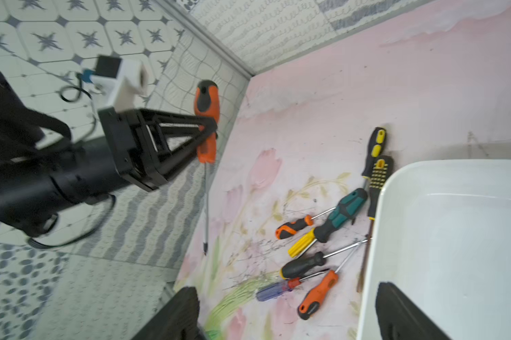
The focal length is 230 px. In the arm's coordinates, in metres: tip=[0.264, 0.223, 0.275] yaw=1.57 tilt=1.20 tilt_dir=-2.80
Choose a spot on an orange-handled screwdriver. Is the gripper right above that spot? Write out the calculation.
Orange-handled screwdriver: pixel (316, 296)
Going straight down, the gripper lands at: (439, 323)
Offset right in the image ≈ -0.149 m
Offset up in the image ≈ 0.035 m
Image right, in the arm's axes = (cos(yaw), sin(yaw)) = (cos(1.57), sin(1.57)) = (0.001, 1.000)
Image up, in the arm's axes = (-sin(yaw), cos(yaw)) = (-1.000, 0.001)
Move = offset right · image right + offset up · image up = -0.149 · (0.001, 1.000) + 0.035 · (-1.000, 0.001) = (-0.035, -0.149) m
Goal = tip + move = (0.264, 0.223) + (-0.035, -0.149) = (0.229, 0.074) m
Length of the move = √((-0.035)² + (-0.149)²) = 0.153 m
Lined up (within 0.02 m)? 0.153 ≥ 0.02, so no
